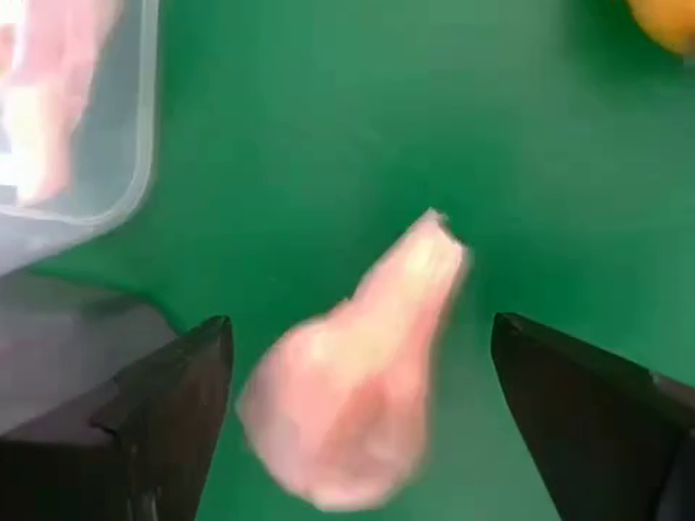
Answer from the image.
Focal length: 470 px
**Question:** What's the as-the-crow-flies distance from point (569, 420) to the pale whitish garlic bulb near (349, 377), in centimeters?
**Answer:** about 4.0 cm

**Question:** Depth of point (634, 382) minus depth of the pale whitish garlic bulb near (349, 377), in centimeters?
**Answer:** about -2.1 cm

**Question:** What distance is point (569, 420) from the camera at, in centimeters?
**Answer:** about 8.2 cm

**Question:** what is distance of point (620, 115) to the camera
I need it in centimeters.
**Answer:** about 11.2 cm

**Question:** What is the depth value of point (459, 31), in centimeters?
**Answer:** about 11.3 cm

